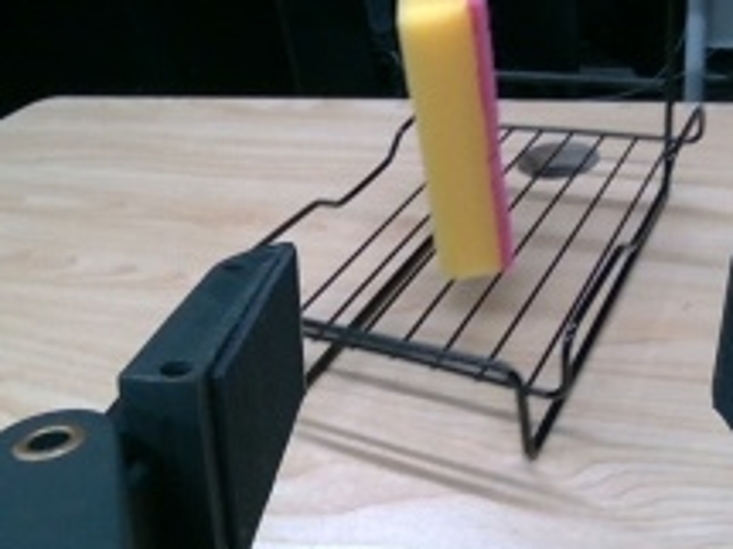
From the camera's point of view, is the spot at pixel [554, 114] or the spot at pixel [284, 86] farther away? spot at pixel [284, 86]
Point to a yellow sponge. [444, 121]
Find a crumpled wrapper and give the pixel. no crumpled wrapper in this image
